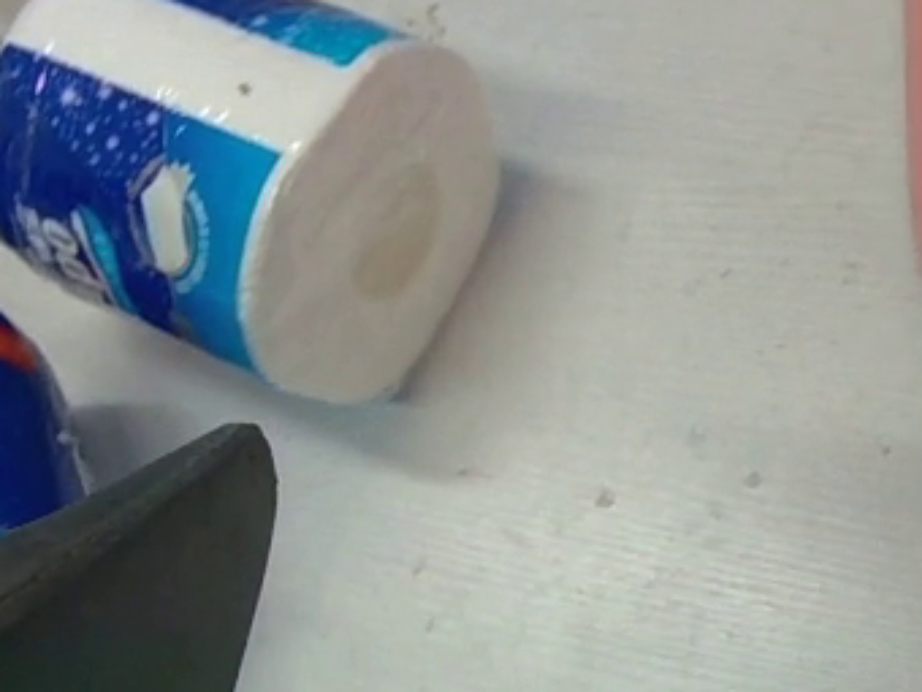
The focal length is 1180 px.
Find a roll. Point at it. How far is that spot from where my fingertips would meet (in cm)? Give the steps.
Where the fingertips would meet: pixel (604, 455), depth ≈ 14.9 cm
Roll: pixel (226, 147), depth ≈ 28.4 cm
Ahead = object depth - fingertip depth = 28.4 - 14.9 = 13.5 cm
Right of the fingertips ≈ -9.4 cm
Down from the fingertips ≈ -5.7 cm
Distance = √(ahead² + right² + down²) = √(13.5² + (-9.4)² + (-5.7)²) = 17.4 cm
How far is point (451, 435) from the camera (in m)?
0.360
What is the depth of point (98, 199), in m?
0.298
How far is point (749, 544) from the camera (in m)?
0.330
